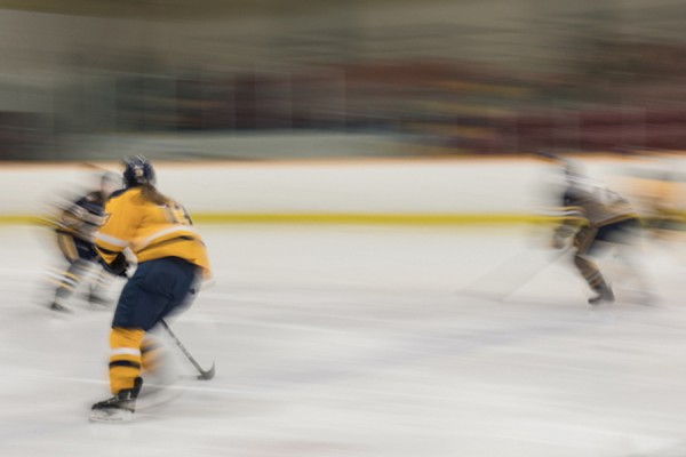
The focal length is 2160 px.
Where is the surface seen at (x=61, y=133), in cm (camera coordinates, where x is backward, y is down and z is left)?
(-2342, -103, 305)

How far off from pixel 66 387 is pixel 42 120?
49.6 feet

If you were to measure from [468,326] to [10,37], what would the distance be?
15742mm

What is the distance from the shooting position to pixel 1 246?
1927 cm

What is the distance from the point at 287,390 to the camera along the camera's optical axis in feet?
28.4

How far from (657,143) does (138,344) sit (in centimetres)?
1375

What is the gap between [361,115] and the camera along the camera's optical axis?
2242 centimetres

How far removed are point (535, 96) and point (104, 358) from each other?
12549mm

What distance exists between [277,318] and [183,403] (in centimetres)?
374

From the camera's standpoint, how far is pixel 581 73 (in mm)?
22312

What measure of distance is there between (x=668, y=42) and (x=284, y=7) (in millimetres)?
5549

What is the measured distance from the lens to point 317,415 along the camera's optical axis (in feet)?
25.6

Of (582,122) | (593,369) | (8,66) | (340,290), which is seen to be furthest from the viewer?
(8,66)

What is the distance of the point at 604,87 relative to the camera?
22.0 m

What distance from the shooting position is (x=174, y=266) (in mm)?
7574

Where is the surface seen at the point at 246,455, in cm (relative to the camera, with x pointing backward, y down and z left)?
(-682, 72, 30)

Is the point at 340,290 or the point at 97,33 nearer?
the point at 340,290

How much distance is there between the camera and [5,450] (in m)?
6.94

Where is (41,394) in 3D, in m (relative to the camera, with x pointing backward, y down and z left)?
(-8.56, 0.66, 1.19)

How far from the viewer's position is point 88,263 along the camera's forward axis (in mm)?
12812

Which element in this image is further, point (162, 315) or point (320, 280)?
point (320, 280)

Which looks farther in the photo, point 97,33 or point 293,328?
point 97,33

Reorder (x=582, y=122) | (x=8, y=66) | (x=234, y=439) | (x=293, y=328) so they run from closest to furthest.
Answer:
1. (x=234, y=439)
2. (x=293, y=328)
3. (x=582, y=122)
4. (x=8, y=66)
